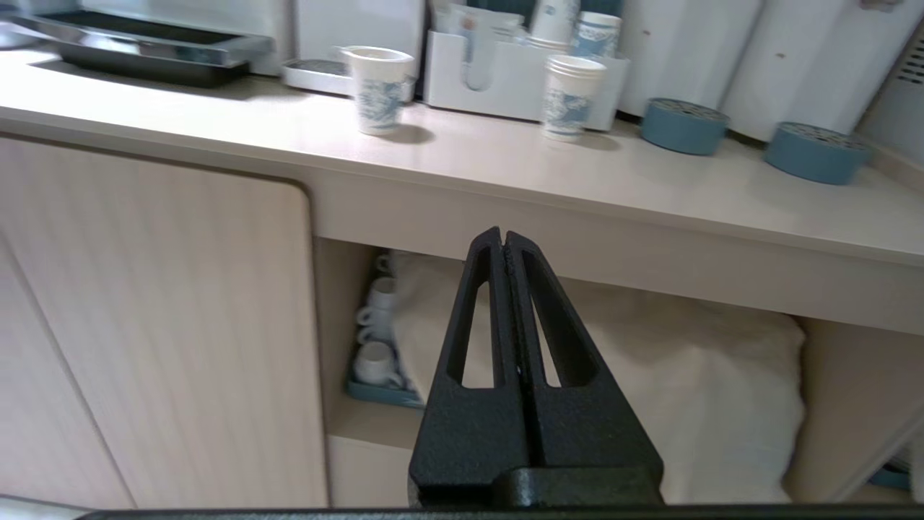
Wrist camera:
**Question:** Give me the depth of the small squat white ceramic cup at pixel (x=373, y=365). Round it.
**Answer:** The small squat white ceramic cup at pixel (x=373, y=365) sits about 83 centimeters away.

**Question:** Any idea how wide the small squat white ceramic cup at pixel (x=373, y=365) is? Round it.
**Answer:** Best guess: 8 centimeters.

